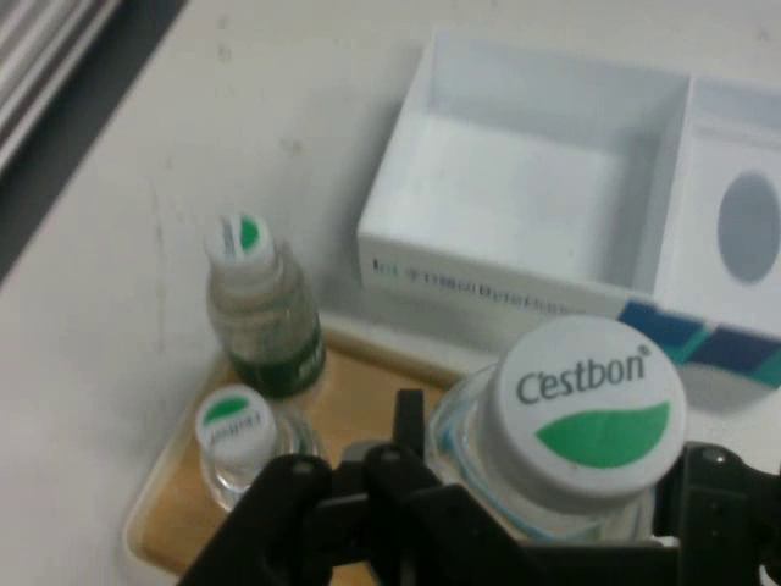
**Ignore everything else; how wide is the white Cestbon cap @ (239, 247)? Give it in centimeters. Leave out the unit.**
3

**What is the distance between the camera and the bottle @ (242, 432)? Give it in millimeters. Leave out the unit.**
308

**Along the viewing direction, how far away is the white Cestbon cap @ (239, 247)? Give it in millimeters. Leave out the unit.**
357

